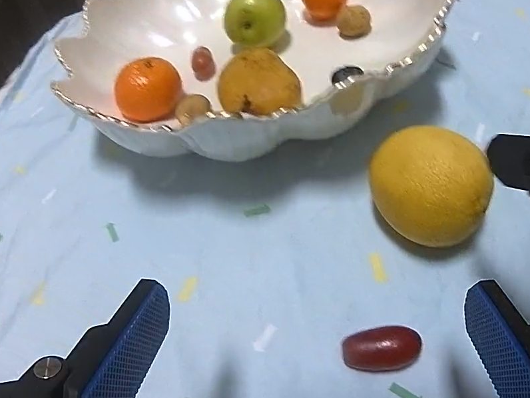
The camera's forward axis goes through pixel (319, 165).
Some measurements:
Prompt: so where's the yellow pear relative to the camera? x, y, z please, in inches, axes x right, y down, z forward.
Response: (-1.3, -2.0, 8.9)

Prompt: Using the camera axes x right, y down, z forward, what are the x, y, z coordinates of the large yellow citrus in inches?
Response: (1.9, 0.2, 6.6)

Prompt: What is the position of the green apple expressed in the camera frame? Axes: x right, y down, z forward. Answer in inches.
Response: (-1.8, -4.4, 11.0)

